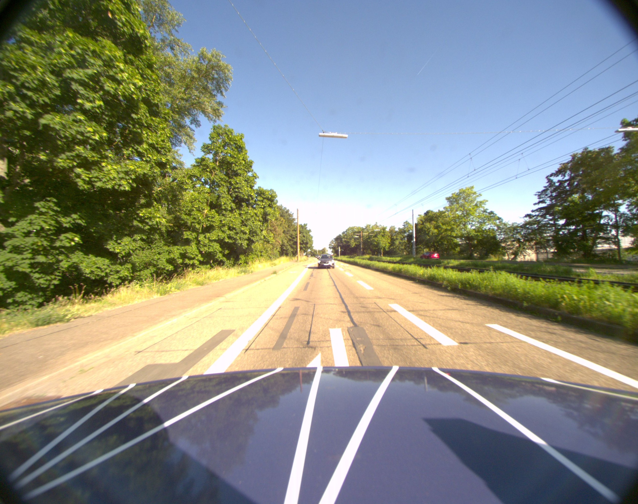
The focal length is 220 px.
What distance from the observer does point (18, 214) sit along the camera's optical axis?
718 cm

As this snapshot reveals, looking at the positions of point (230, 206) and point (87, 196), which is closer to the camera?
point (87, 196)

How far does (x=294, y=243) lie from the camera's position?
5393 centimetres

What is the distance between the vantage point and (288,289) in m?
11.0

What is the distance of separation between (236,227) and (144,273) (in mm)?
8600

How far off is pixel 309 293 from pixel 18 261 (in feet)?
29.1

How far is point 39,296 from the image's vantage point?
7375mm

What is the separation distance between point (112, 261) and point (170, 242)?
13090 mm

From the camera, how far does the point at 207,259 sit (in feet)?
55.8

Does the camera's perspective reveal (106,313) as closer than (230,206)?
Yes

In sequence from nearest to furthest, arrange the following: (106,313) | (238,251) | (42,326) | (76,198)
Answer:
(42,326)
(106,313)
(76,198)
(238,251)

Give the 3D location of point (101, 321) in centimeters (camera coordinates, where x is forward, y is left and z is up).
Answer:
(592, 580, -177)

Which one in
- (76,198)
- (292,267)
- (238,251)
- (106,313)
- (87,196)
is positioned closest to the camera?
(106,313)

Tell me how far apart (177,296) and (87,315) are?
10.8 feet

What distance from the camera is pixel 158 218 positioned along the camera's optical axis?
1035cm

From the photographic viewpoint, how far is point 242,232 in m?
18.2

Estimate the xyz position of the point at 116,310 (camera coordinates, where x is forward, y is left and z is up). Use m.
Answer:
(6.98, 6.36, -1.75)

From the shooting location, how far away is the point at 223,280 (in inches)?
575

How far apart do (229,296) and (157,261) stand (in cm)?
1436

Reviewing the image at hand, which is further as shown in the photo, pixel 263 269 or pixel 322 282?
pixel 263 269

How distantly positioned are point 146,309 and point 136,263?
1347 centimetres

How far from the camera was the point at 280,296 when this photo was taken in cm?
922

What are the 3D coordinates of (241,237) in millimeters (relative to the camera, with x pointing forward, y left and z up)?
(17653, 6189, 1318)
